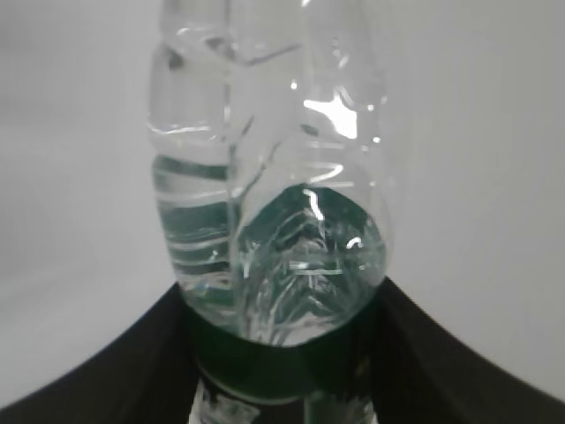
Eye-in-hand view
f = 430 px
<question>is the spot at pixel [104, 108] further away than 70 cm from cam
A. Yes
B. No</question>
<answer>B. No</answer>
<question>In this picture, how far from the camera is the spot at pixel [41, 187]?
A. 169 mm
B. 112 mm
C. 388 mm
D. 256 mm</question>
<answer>D. 256 mm</answer>
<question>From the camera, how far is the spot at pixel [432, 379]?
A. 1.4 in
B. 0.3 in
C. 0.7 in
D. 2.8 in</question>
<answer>D. 2.8 in</answer>
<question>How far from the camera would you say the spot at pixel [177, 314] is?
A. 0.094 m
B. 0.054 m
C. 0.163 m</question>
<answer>A. 0.094 m</answer>
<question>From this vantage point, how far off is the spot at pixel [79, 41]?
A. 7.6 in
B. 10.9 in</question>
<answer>B. 10.9 in</answer>
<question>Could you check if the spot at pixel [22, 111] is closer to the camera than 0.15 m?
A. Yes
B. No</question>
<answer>B. No</answer>
